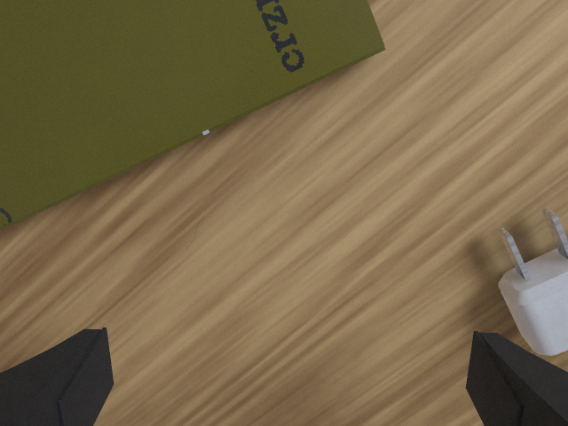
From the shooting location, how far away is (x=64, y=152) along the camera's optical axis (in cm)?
13.7

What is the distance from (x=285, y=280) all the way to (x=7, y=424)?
0.296ft

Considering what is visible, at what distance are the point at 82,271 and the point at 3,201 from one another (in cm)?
3.1

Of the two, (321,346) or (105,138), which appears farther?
(321,346)

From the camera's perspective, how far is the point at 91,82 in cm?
13.1

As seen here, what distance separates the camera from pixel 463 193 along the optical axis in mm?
149

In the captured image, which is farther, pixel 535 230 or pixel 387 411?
pixel 387 411

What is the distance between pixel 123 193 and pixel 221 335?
5.5 centimetres

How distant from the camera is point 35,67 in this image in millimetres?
130

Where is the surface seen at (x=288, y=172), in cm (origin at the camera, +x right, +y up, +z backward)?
(0.1, 1.2, -14.8)

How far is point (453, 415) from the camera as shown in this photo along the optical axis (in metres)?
0.173

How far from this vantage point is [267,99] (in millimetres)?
132

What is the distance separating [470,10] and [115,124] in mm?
97

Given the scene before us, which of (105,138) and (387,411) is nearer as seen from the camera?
(105,138)

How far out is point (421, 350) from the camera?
0.166m

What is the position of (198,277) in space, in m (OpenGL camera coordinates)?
(-0.026, -0.020, -0.159)

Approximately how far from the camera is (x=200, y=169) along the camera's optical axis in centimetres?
14.8
